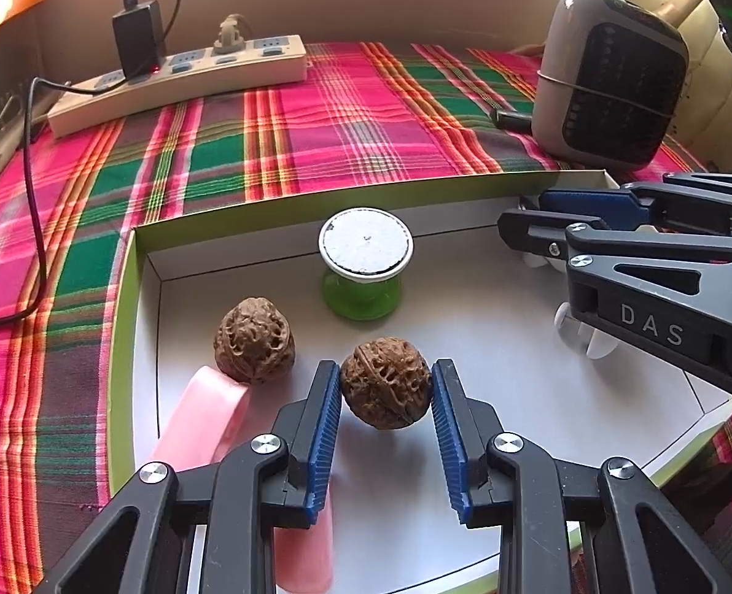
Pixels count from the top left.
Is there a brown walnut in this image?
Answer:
yes
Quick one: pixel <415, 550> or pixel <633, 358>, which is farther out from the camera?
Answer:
pixel <633, 358>
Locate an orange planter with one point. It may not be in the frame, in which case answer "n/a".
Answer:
n/a
